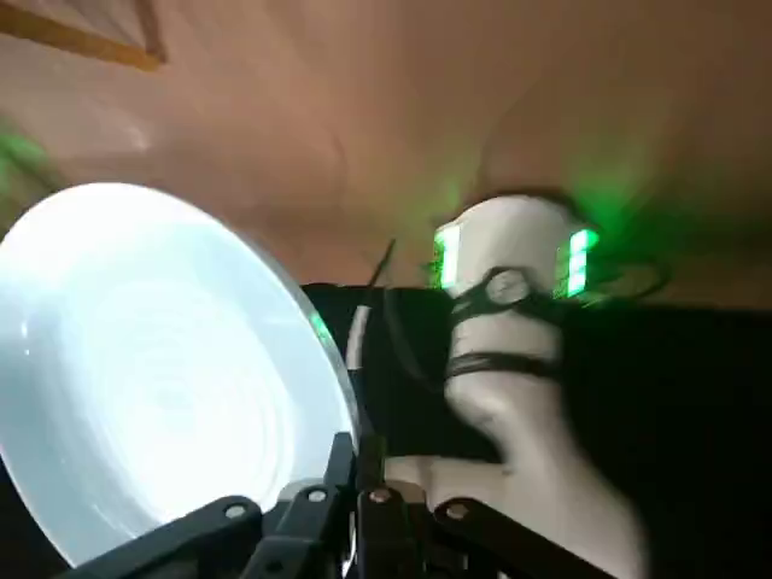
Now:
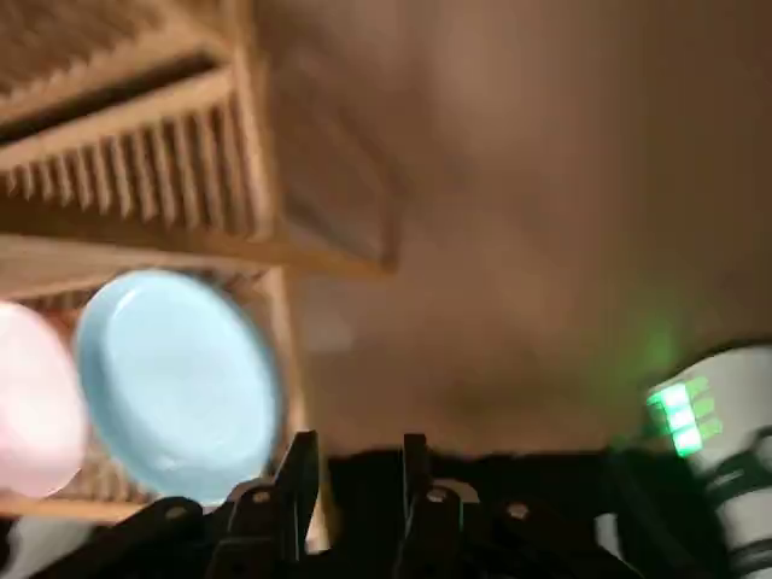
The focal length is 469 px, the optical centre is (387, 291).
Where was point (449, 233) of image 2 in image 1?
[211, 19]
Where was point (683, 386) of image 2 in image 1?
[458, 228]
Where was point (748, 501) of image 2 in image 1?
[471, 324]
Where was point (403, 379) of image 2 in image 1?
[213, 194]
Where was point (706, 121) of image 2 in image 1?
out of view
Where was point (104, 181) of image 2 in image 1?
out of view
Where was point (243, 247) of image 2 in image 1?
out of view
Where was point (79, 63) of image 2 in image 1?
out of view
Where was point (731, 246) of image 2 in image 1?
[498, 81]
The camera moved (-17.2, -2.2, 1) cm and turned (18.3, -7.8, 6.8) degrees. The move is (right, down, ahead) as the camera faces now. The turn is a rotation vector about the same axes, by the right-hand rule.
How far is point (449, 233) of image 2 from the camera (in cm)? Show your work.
In image 1: (211, 19)
Lens distortion: small
With the camera's turn undone = (211, 19) rotated by (-18.3, 7.8, -6.8) degrees = (278, 214)
Shift in x = 278 - 449 = -171 px
Pixels from centre = 278 - 387 = -109 px
Depth = (focal length × move right - pixels from centre × move ahead) / shift = (469 × (-17.2) - (-109) × 1) / (-171) = (-8066.8 - (-109)) / (-171) = -7957.8 / (-171) = 46.5 cm
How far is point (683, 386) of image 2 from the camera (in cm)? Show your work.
In image 1: (458, 228)
Lens distortion: small
With the camera's turn undone = (458, 228) rotated by (-18.3, 7.8, -6.8) degrees = (527, 367)
Shift in x = 527 - 683 = -156 px
Pixels from centre = 527 - 387 = 140 px
Depth = (focal length × move right - pixels from centre × move ahead) / shift = (469 × (-17.2) - 140 × 1) / (-156) = (-8066.8 - 140) / (-156) = -8206.8 / (-156) = 52.6 cm
